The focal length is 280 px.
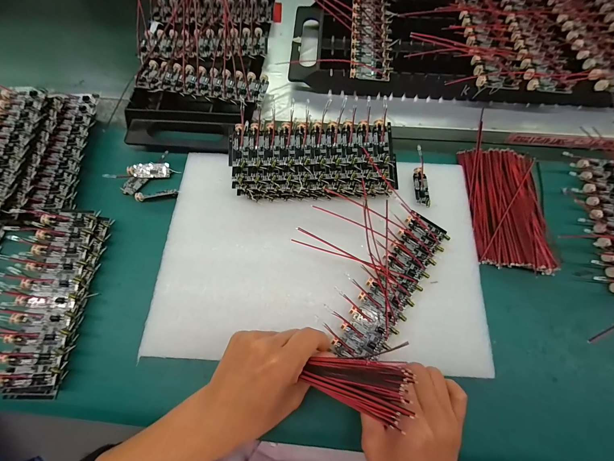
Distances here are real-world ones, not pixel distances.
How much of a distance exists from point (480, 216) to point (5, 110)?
0.533m

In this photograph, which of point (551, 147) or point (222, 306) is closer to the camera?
point (222, 306)

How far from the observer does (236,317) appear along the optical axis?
264 millimetres

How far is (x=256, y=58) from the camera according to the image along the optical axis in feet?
1.172

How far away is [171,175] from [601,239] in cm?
47.6

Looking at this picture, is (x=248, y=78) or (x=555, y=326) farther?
(x=248, y=78)

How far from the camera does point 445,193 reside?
309 mm

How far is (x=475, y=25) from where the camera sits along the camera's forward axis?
337 millimetres

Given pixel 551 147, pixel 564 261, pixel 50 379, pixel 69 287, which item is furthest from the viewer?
pixel 551 147

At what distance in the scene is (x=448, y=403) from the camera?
0.692ft

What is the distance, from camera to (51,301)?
0.259m

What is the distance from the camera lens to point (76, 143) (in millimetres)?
322

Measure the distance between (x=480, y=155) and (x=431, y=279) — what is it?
0.532 feet

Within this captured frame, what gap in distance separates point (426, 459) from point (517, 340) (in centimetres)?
15.5

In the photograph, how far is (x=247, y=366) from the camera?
19.6 centimetres

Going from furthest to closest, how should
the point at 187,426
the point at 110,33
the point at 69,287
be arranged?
the point at 110,33 → the point at 69,287 → the point at 187,426

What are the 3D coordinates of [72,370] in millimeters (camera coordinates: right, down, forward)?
(-217, 129, 260)

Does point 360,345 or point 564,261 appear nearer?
point 360,345

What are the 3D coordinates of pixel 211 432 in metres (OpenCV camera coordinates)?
(-0.066, 0.141, 0.196)

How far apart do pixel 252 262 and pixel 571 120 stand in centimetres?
40.5

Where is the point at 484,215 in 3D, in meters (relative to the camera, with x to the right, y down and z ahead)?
(0.190, -0.016, 0.301)

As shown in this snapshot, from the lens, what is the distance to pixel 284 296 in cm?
27.2

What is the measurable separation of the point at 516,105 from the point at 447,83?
0.336 feet
